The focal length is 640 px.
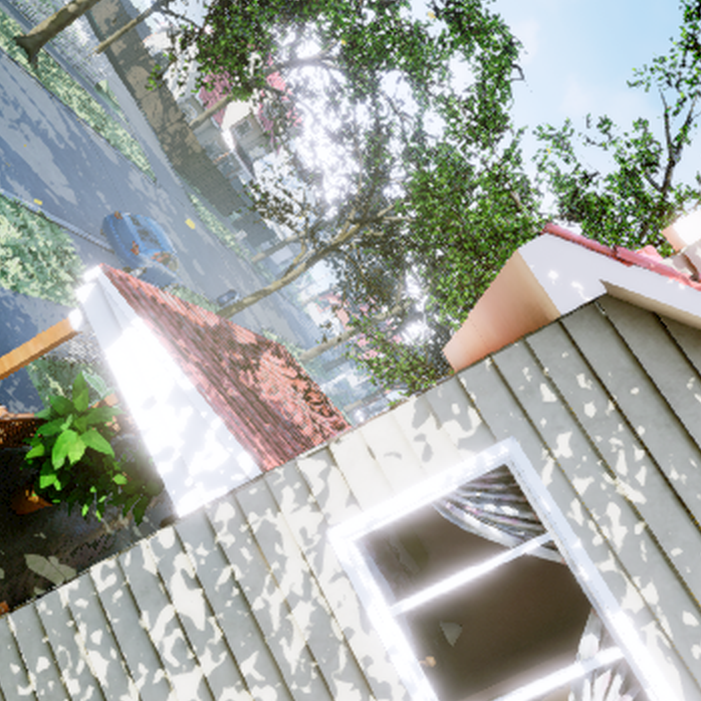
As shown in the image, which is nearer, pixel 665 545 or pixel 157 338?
pixel 665 545

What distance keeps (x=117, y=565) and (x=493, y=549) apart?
4672 mm

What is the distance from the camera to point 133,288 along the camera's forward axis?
507 cm

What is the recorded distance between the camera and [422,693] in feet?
14.5

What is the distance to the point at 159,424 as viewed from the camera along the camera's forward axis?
15.4 feet

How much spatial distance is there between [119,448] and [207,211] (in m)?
33.9

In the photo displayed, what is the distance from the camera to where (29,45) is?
63.2ft

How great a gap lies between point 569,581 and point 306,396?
4055 millimetres

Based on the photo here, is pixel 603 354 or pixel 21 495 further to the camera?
pixel 21 495

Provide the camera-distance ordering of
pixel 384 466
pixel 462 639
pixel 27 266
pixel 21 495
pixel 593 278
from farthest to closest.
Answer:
pixel 27 266 > pixel 462 639 > pixel 21 495 > pixel 384 466 > pixel 593 278

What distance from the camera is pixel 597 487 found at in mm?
4445

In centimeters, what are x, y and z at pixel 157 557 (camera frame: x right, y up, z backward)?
(-142, -148, -460)

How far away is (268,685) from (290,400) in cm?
402

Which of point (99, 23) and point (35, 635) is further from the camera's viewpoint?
point (99, 23)

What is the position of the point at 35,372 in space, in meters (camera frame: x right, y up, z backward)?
(-5.30, -0.37, -10.09)

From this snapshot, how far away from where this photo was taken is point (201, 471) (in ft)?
15.2

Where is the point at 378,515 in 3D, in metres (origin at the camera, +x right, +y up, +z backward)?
(0.14, -1.08, -4.52)

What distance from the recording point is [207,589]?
4.56 meters

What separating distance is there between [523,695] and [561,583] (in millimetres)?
3665

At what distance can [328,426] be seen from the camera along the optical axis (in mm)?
9478

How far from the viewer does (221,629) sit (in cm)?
455

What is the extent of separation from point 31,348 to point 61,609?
6.58ft

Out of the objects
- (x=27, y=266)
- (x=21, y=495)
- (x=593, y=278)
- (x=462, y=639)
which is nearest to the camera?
(x=593, y=278)
